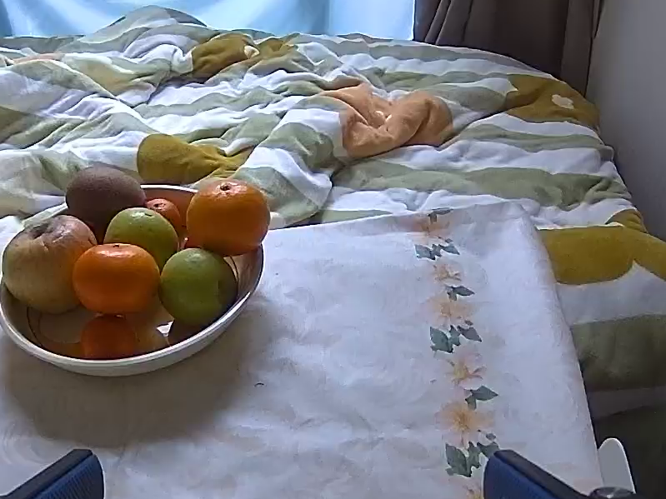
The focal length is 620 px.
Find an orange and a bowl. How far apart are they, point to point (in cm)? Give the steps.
Orange: pixel (115, 281), depth ≈ 37.4 cm
Bowl: pixel (27, 326), depth ≈ 40.7 cm
Difference in the image plane ≈ 8.0 cm
Depth difference = 40.7 − 37.4 = 3.3 cm
Straight-line distance = √(difference in the image plane² + depth difference²) = √(8.0² + 3.3²) = 8.7 cm
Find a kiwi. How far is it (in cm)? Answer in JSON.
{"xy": [102, 190], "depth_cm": 44.7}
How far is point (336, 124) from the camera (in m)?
0.906
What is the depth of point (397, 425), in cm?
36.7
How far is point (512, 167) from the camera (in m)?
0.891
